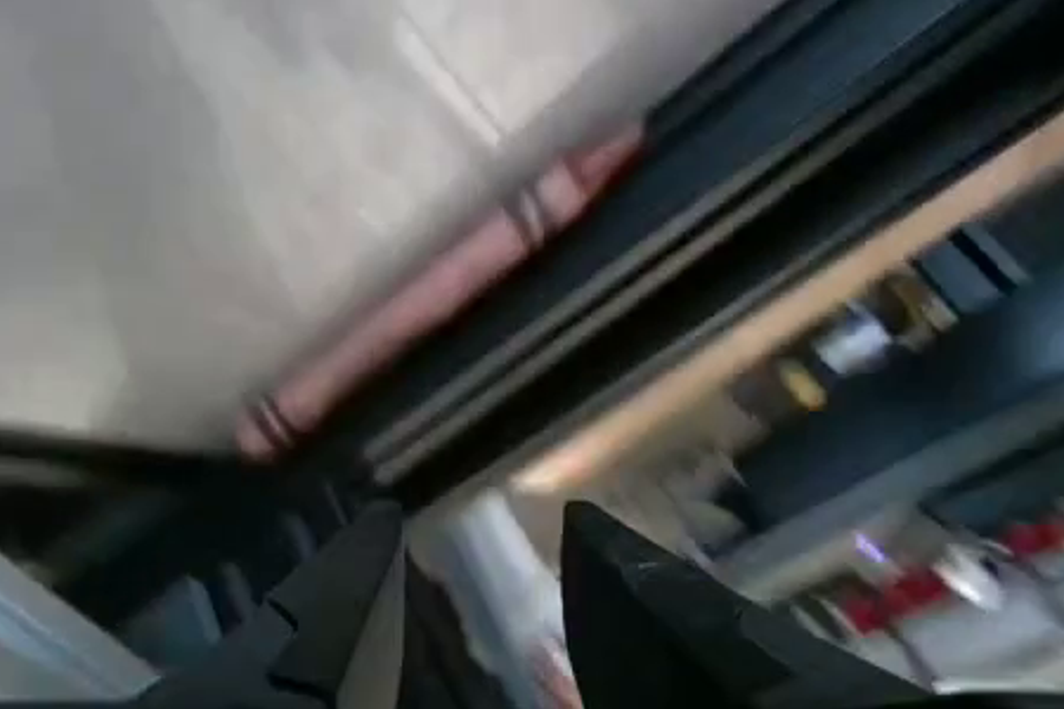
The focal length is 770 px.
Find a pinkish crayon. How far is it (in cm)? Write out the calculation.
Location: (443, 277)
Endpoints: (238, 448), (641, 127)
Size in the image = √((641 − 238)² + (448 − 127)²) = 515 px
Actual size ≈ 9.6 cm
Distance from the camera = focal length × actual size / size in the image = 770 × 9.6 / 515 = 14.4 cm
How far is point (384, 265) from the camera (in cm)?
13.0
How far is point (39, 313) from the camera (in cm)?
10.6
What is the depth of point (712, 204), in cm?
13.0
